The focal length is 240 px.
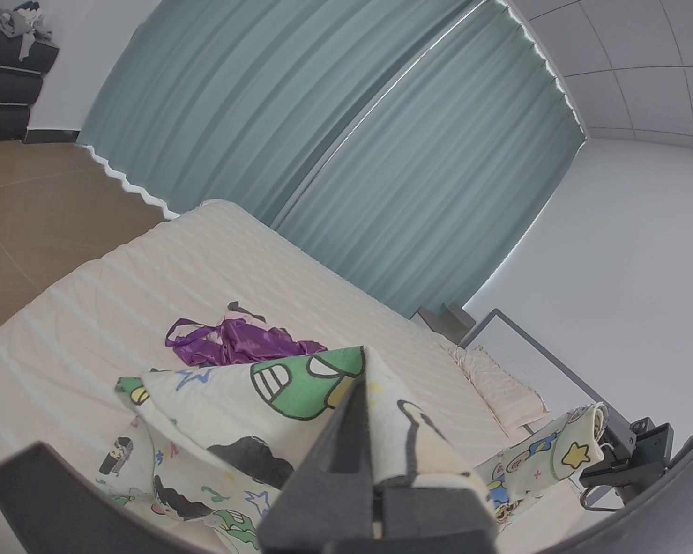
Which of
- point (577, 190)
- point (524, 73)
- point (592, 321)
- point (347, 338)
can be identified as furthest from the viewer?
point (577, 190)

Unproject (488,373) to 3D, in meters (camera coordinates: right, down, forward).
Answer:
(0.870, 0.629, 1.324)

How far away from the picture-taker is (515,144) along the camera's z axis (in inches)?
58.18

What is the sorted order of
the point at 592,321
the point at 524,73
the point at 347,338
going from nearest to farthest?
the point at 347,338, the point at 592,321, the point at 524,73

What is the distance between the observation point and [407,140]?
54.84 inches

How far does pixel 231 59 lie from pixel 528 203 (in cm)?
252.1

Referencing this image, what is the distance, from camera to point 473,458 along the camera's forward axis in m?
0.615

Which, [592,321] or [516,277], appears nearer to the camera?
[592,321]

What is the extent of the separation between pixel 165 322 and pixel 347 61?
1.592m

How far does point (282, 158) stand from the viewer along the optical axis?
1358mm

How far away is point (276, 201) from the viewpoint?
1461 millimetres

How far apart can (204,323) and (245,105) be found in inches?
53.24

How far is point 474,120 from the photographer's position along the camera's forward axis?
4.489ft

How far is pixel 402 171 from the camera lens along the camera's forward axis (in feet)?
4.874

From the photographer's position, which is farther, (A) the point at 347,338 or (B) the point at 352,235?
(B) the point at 352,235

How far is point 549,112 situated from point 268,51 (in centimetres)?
229.0

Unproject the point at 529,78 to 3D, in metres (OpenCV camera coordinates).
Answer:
(1.463, -1.603, 1.235)

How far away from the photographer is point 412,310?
2021 mm

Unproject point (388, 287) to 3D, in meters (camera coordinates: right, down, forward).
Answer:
(0.324, 0.082, 1.863)

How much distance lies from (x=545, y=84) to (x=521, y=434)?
2661 mm

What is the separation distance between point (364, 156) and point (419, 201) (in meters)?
0.499

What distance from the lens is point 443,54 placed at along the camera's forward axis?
1131 millimetres

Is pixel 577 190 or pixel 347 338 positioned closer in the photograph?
pixel 347 338
